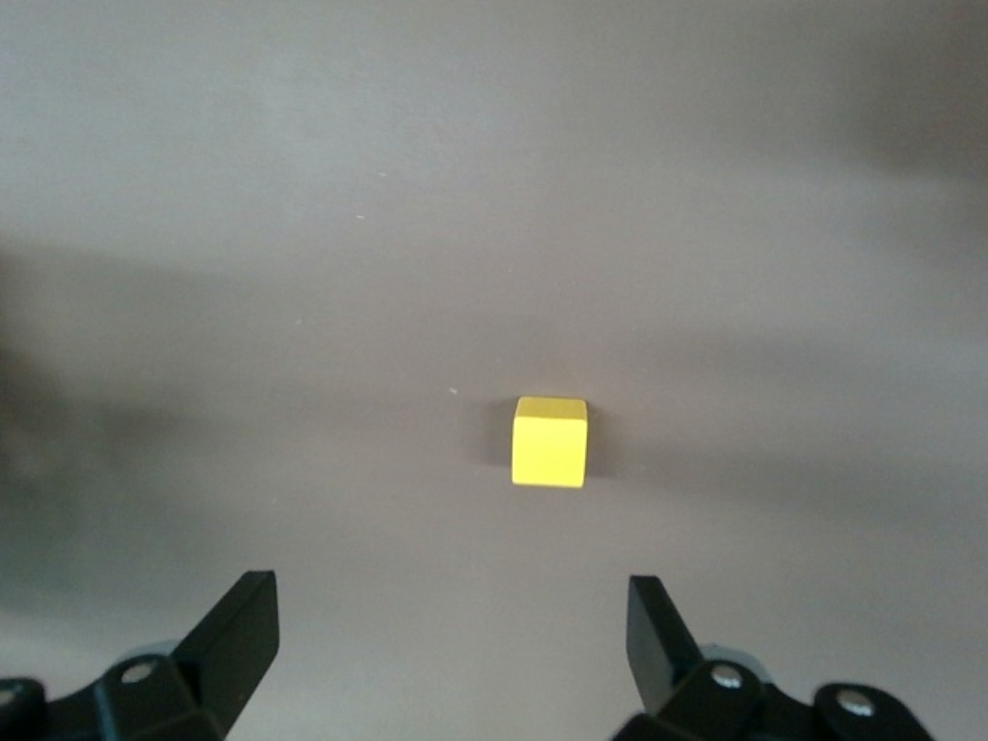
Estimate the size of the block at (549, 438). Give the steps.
Real span ~ 6.5 cm
Edges: (547, 487), (552, 398)
Span in the image = sqrt((552 - 547)**2 + (487 - 398)**2) = 89 px
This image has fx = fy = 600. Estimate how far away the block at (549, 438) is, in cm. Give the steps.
Distance = focal length * real span / span in the image = 600 * 6.5 / 89 = 43.8 cm
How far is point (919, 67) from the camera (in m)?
0.361
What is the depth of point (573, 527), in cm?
47.2
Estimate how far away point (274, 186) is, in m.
0.434
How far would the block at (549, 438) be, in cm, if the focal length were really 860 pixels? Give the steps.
Distance = focal length * real span / span in the image = 860 * 6.5 / 89 = 62.8 cm
